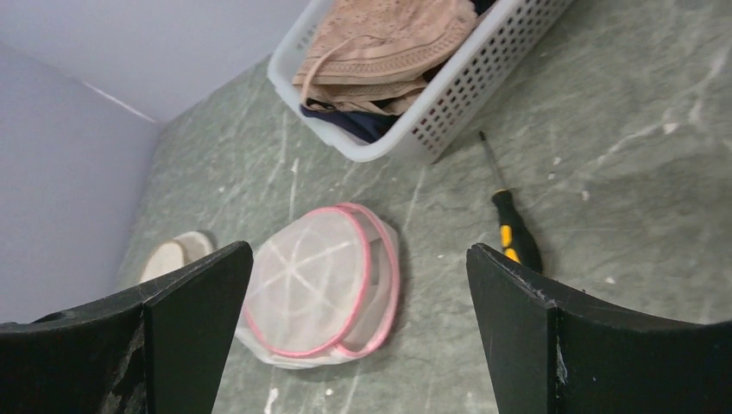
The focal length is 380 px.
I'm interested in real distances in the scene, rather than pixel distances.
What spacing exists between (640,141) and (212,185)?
0.610m

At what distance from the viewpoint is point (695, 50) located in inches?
11.07

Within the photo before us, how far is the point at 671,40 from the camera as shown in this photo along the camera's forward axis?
11.58 inches

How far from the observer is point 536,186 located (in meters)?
0.315

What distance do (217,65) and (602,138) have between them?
0.704 metres

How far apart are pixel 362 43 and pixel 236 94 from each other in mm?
485

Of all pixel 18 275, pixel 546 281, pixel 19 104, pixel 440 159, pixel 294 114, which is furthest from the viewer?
pixel 19 104

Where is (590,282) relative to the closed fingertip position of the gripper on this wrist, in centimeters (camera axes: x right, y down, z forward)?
(16.3, 3.7, 11.8)

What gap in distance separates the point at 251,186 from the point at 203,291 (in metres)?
0.490

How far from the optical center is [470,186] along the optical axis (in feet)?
1.158

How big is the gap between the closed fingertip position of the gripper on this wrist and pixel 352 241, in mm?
211

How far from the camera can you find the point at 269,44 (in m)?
0.693

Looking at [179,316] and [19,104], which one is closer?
[179,316]

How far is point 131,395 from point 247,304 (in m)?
0.337

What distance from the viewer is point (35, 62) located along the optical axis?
751 millimetres

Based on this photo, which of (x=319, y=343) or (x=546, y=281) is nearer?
(x=546, y=281)

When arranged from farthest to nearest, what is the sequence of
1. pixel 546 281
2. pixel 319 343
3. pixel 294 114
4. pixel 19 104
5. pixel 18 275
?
pixel 19 104 → pixel 18 275 → pixel 294 114 → pixel 319 343 → pixel 546 281

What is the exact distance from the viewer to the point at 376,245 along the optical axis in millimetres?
375

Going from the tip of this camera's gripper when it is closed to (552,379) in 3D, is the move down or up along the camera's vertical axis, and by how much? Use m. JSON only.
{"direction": "down", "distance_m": 0.019}

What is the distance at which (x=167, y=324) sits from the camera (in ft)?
0.294

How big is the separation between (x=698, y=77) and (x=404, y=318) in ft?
0.982

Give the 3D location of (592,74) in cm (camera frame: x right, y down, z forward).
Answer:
(19.1, -11.3, 32.2)

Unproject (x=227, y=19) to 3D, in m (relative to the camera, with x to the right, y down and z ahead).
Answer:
(-0.254, -0.325, 0.649)

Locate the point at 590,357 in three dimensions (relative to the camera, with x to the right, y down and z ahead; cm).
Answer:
(3.9, 2.7, 6.6)

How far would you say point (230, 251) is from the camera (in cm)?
13.2

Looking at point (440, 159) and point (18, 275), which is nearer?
point (440, 159)

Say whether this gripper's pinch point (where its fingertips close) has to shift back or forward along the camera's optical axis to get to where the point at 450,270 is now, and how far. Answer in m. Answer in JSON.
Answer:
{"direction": "forward", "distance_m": 0.185}
